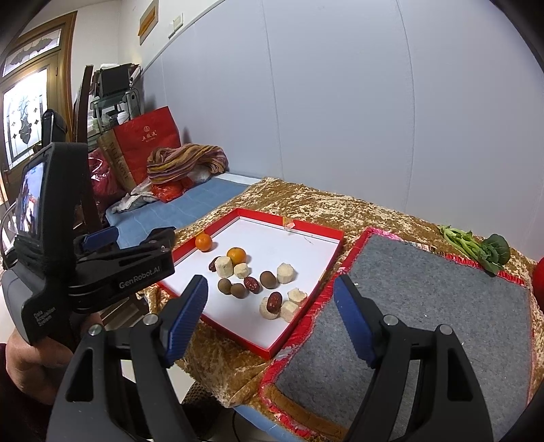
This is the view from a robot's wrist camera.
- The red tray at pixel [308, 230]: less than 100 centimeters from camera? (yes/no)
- yes
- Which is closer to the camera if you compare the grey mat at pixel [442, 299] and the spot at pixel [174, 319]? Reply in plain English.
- The spot at pixel [174, 319], it seems.
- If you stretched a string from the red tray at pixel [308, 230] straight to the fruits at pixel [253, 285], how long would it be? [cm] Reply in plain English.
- 18 centimeters
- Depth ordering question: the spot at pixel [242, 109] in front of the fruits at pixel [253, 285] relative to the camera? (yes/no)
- no
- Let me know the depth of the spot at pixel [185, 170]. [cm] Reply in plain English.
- I'd estimate 72 centimeters.
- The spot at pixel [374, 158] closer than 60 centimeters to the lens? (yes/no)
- yes
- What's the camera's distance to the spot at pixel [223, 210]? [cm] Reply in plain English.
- 56 centimeters from the camera.
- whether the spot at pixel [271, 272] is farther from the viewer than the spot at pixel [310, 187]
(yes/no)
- no
